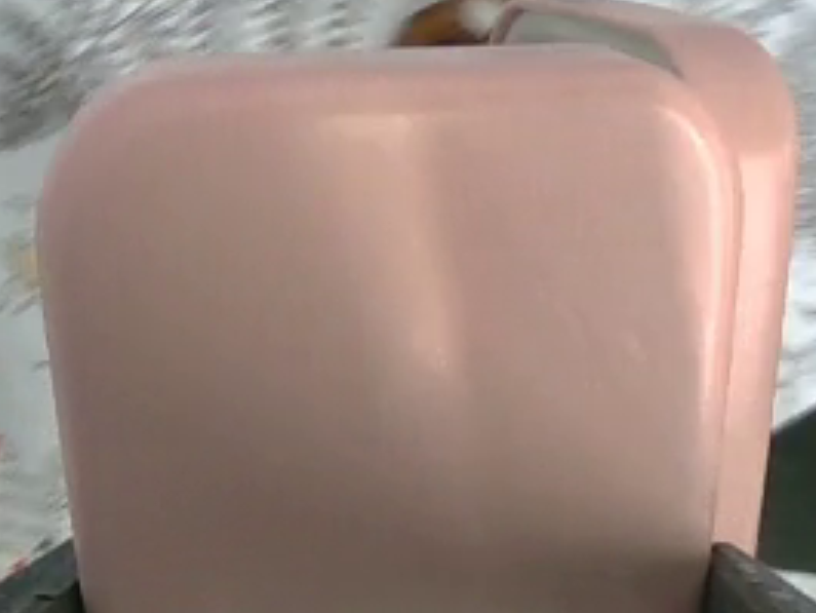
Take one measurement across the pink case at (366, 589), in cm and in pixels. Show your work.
True size ≈ 6.6 cm
Edges: (87, 589), (697, 589)
Apparent size = 697 − 87 = 610 px
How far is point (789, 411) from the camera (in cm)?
49.4
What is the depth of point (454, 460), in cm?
12.4
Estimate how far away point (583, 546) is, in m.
0.130
